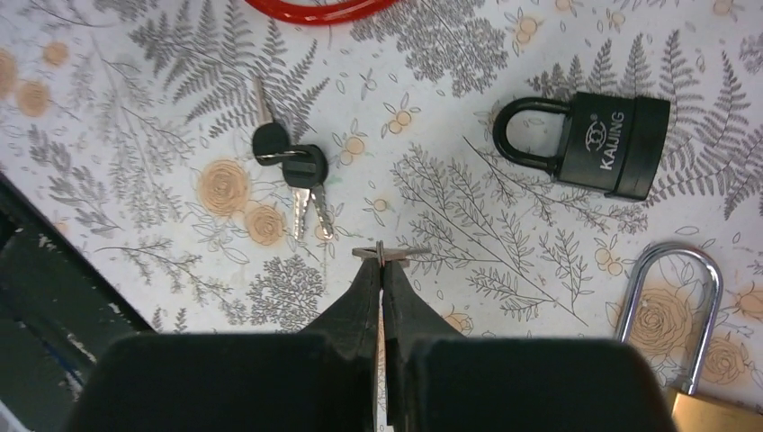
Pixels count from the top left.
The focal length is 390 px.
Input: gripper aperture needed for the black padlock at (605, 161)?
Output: 5.1 cm
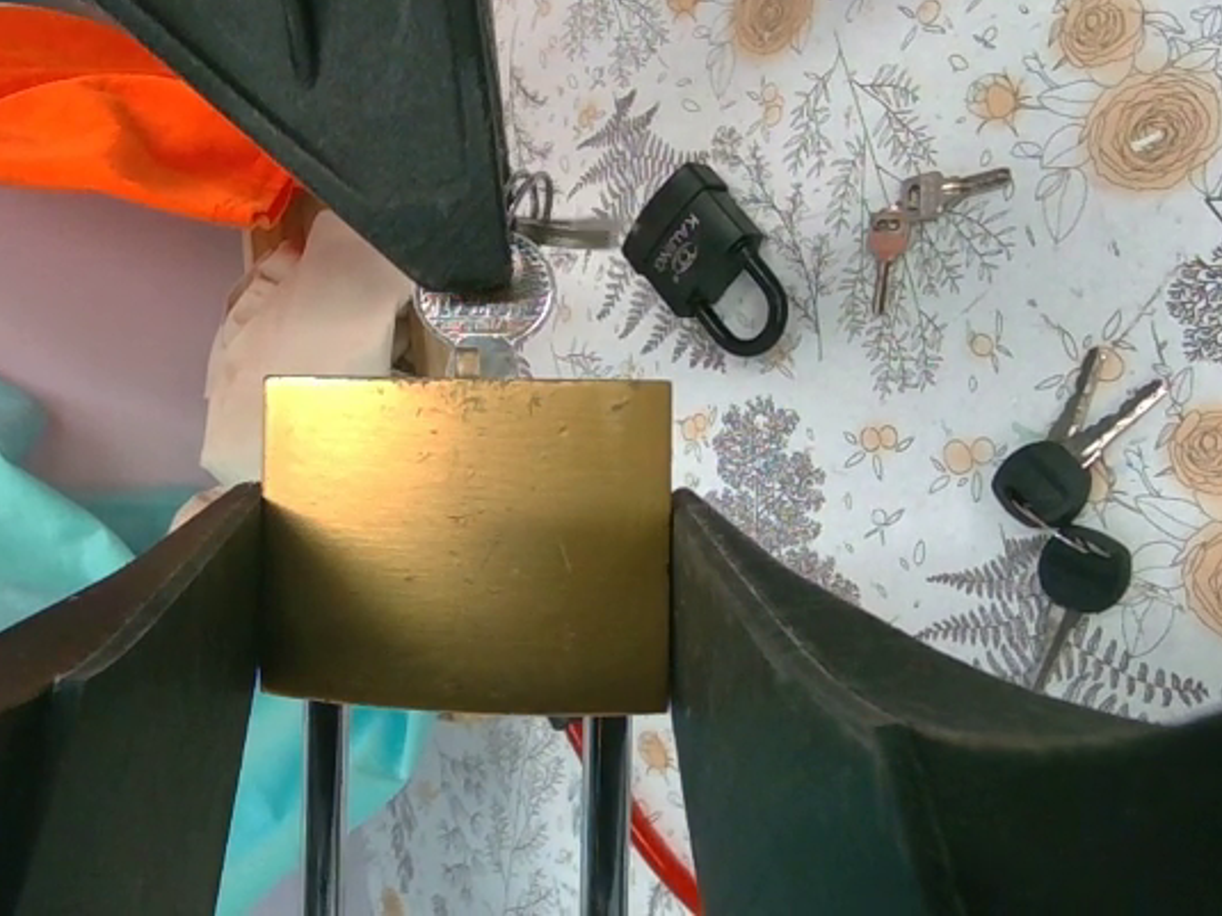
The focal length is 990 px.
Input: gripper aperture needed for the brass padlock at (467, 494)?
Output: 5.3 cm
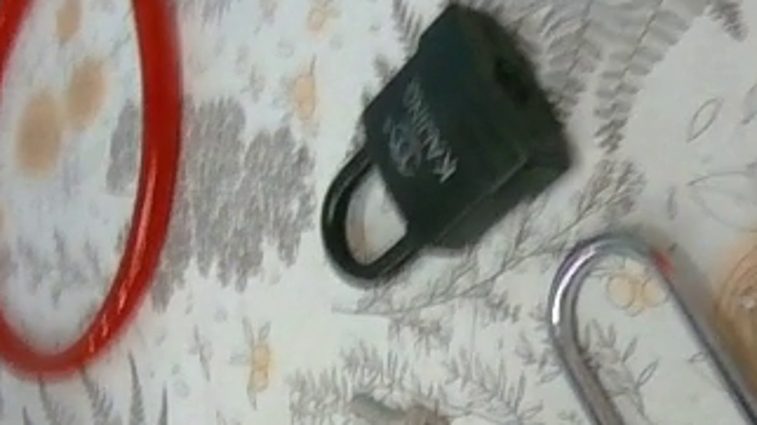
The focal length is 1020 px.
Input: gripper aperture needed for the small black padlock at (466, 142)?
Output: 5.2 cm
